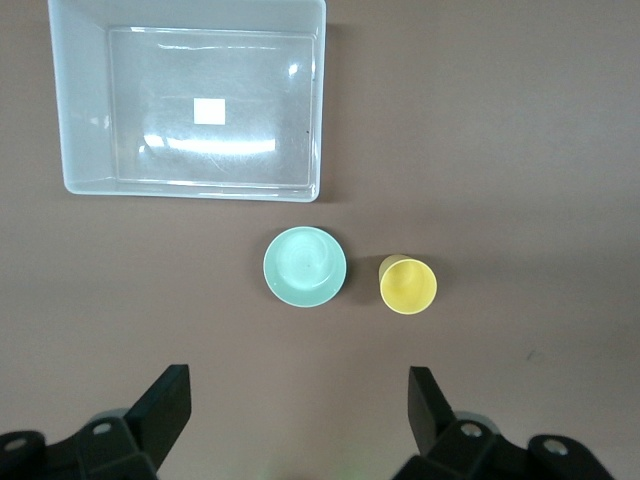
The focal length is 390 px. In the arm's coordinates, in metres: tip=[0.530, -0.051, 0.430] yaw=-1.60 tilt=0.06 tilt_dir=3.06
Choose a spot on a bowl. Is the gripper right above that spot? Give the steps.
Bowl: pixel (304, 268)
Spot straight below the gripper: (317, 243)
Gap right in the image: about -0.021 m
Gap up in the image: about -0.040 m
Image right, in the arm's axes = (cos(yaw), sin(yaw)) = (cos(-1.60), sin(-1.60)) = (-0.029, -1.000)
Image up, in the arm's axes = (-sin(yaw), cos(yaw)) = (1.000, -0.029)
Move = gap right * image right + gap up * image up = -0.021 * (-0.029, -1.000) + (-0.040) * (1.000, -0.029) = (-0.039, 0.022) m
Goal = tip + move = (0.530, -0.051) + (-0.039, 0.022) = (0.491, -0.029) m
Distance to move = sqrt((-0.039)^2 + 0.022^2) = 0.045 m
Lined up (within 0.02 m)? 0.045 >= 0.02, so no
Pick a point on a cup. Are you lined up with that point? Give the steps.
Cup: pixel (408, 286)
Spot straight below the gripper: (317, 243)
Gap right in the image: about 0.135 m
Gap up in the image: about -0.063 m
Image right, in the arm's axes = (cos(yaw), sin(yaw)) = (cos(-1.60), sin(-1.60)) = (-0.029, -1.000)
Image up, in the arm's axes = (-sin(yaw), cos(yaw)) = (1.000, -0.029)
Move = gap right * image right + gap up * image up = 0.135 * (-0.029, -1.000) + (-0.063) * (1.000, -0.029) = (-0.067, -0.133) m
Goal = tip + move = (0.530, -0.051) + (-0.067, -0.133) = (0.463, -0.184) m
Distance to move = sqrt((-0.067)^2 + (-0.133)^2) = 0.149 m
Lined up (within 0.02 m)? 0.149 >= 0.02, so no
